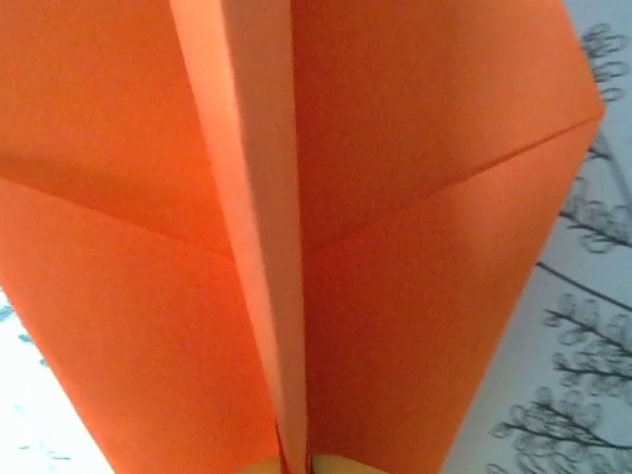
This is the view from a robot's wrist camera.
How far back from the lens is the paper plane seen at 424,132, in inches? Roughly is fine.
3 in
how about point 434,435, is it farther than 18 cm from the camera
Nope
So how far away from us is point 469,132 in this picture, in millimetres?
80 mm
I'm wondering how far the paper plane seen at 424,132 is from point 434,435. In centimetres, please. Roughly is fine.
5 cm
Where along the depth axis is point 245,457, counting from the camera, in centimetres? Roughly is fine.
9 cm
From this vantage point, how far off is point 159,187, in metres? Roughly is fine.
0.08 m
